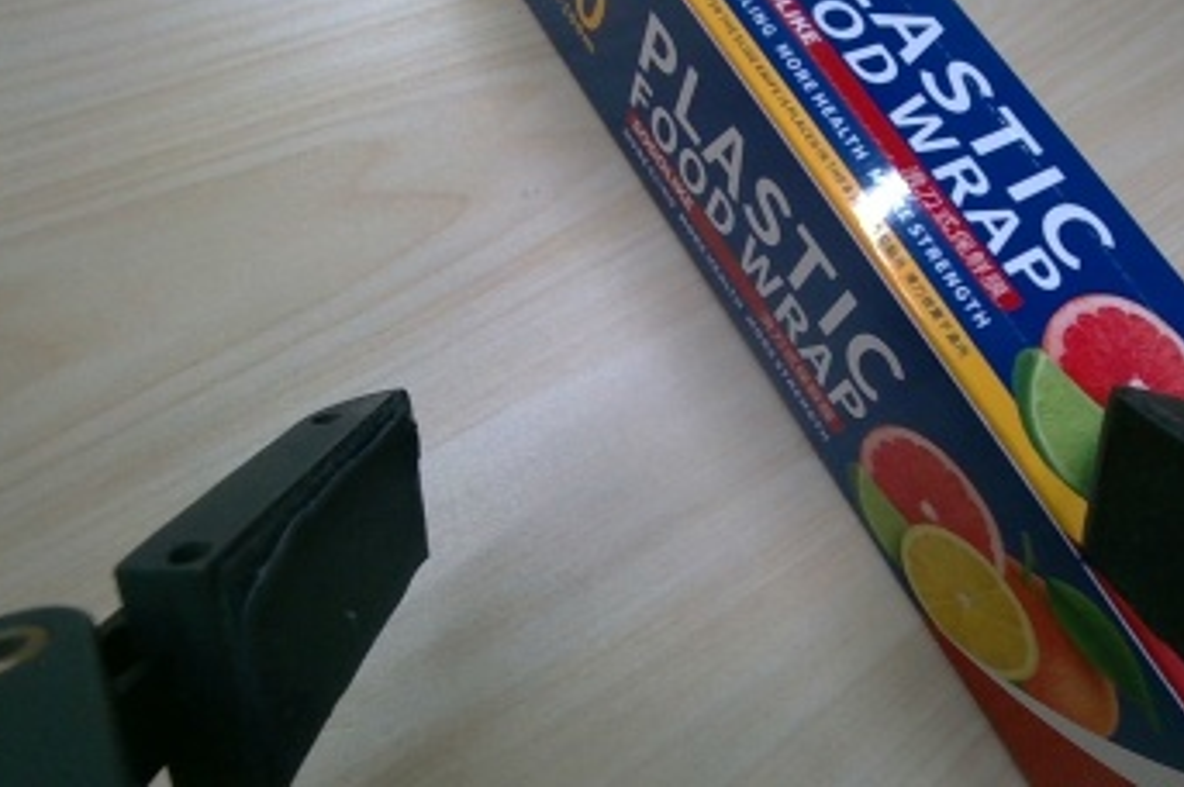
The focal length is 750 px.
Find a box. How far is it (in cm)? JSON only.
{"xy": [947, 284], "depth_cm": 11.8}
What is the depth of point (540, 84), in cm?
18.2
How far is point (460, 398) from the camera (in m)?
0.150
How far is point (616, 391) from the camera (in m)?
0.158
